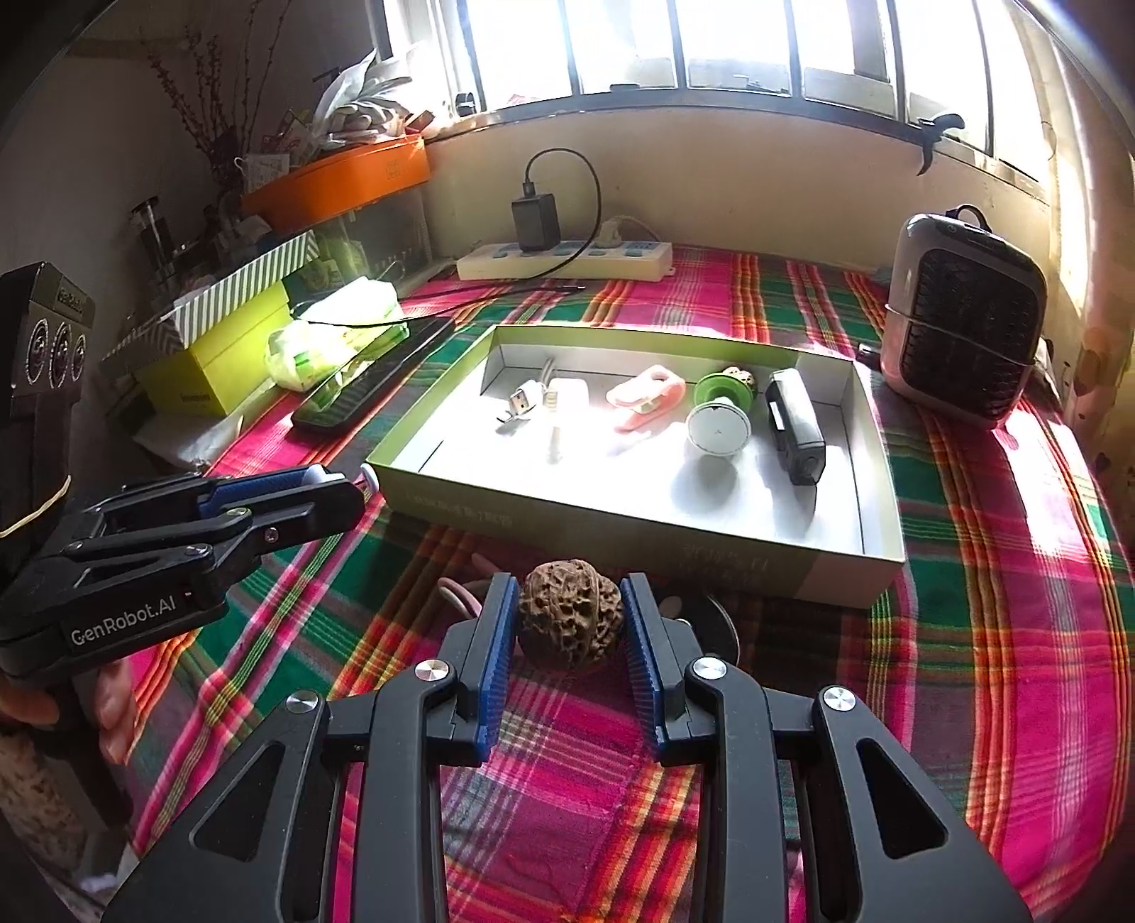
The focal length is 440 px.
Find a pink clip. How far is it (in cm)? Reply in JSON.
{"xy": [652, 392], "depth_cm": 23.4}
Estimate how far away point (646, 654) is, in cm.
8.3
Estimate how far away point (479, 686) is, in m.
0.075
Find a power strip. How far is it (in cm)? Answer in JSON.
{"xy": [648, 260], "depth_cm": 39.7}
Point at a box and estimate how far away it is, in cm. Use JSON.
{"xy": [538, 478], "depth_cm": 22.7}
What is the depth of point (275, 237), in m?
0.437
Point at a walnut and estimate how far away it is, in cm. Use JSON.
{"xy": [569, 607], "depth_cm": 10.2}
